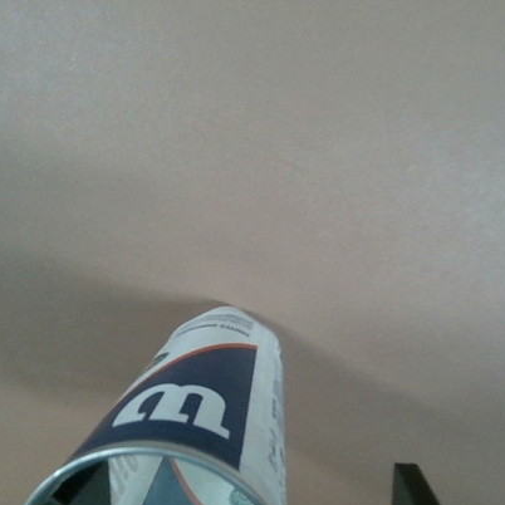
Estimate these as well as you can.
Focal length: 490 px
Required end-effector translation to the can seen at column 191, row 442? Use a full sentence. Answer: The arm brings its fingertips to the can seen at column 191, row 442 by translating the gripper 1.4 centimeters left, 2.8 centimeters up and 3.1 centimeters back.
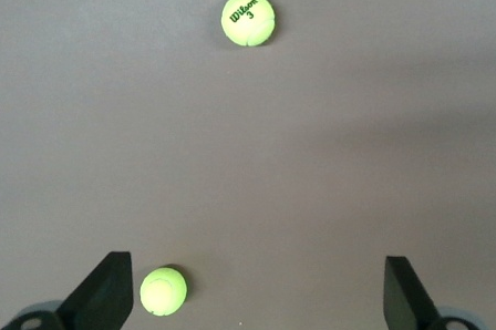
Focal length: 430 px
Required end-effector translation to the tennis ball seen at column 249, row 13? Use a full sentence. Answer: The arm brings its fingertips to the tennis ball seen at column 249, row 13 by translating the gripper 3.5 centimeters left, 15.8 centimeters up and 38.3 centimeters forward.
